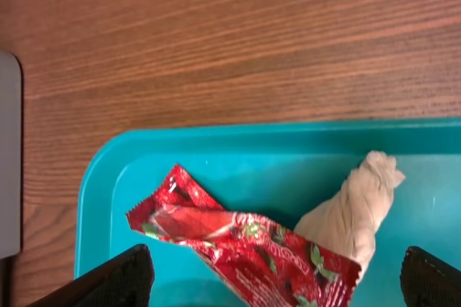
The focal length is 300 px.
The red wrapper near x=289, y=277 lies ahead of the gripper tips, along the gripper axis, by 3 cm.
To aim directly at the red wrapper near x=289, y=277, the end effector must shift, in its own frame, down.
